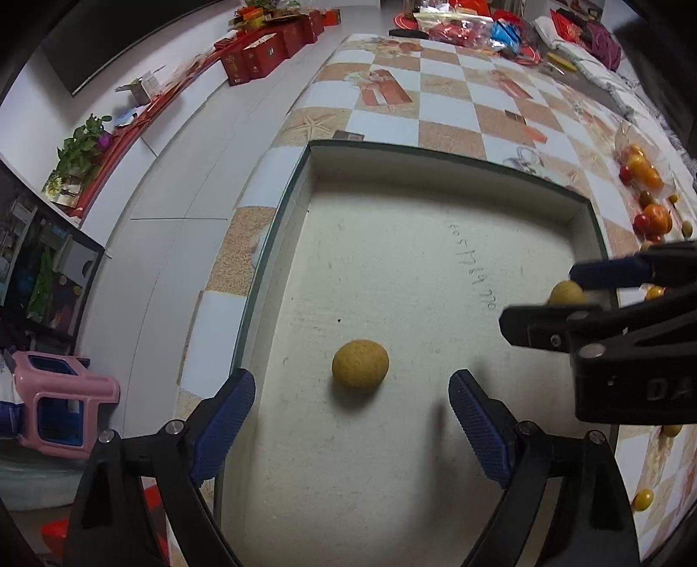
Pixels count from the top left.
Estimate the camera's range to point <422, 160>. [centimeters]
15.1 cm
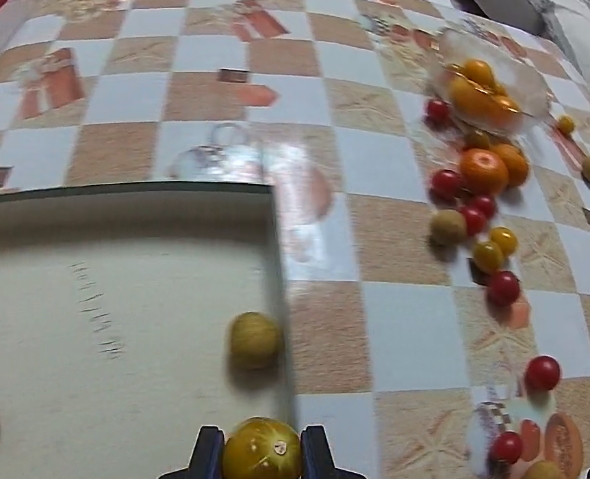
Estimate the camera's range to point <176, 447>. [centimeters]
17.6 cm
